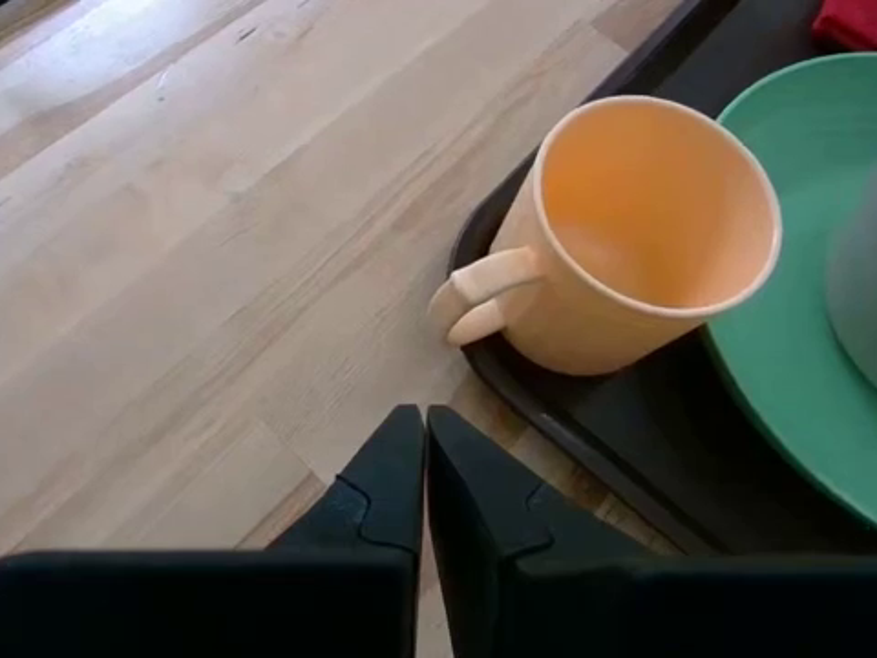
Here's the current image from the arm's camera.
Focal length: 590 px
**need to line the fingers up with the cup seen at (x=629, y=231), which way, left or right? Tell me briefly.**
Easy: right.

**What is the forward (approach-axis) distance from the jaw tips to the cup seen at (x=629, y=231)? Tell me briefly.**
0.171 m more.

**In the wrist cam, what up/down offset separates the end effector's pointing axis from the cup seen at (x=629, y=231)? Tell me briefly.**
Approximately 0.008 m up.

